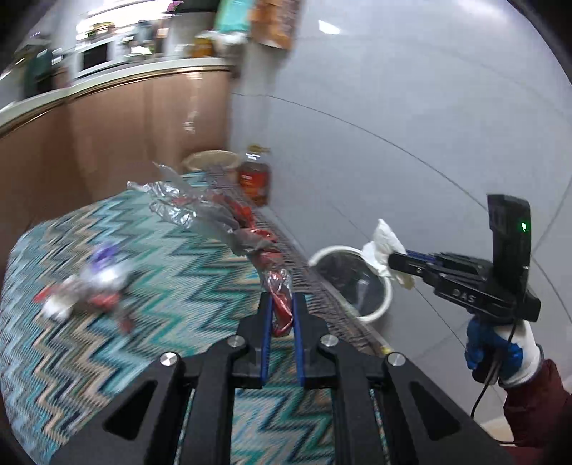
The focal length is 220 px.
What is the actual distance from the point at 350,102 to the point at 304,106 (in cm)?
24.6

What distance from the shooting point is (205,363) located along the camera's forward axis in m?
0.06

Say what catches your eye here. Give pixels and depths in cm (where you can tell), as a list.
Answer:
- red-and-clear wrapper [228,222]
- rug [161,286]: 25.3 cm

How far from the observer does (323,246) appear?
0.89 metres

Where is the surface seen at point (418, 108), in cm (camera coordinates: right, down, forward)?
(32.1, -31.3, 37.7)

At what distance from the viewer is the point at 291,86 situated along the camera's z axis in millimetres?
756

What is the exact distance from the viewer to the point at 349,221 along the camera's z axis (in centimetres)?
71.6

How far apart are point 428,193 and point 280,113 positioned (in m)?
0.74

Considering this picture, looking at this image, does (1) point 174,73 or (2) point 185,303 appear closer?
(2) point 185,303

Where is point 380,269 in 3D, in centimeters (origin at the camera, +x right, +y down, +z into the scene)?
(10.6, 3.2, 22.0)

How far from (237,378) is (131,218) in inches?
15.26

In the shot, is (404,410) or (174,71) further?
(174,71)

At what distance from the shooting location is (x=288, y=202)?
1.04 metres

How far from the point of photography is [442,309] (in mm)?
455

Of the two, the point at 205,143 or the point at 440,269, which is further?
the point at 205,143

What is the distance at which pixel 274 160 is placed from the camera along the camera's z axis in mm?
1058

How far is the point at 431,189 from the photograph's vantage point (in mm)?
424

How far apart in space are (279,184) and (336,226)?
43.4 centimetres
